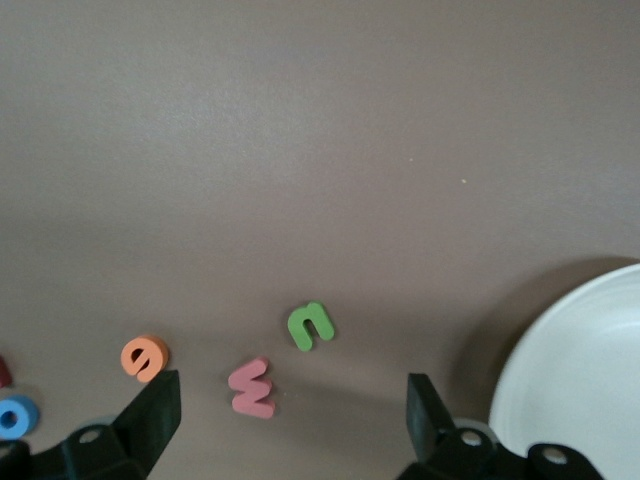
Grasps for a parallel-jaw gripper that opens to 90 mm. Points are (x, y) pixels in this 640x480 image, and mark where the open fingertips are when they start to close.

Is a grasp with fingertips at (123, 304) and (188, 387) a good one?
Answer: Yes

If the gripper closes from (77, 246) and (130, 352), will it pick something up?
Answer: No

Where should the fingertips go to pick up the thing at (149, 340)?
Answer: [[124, 324], [168, 383]]

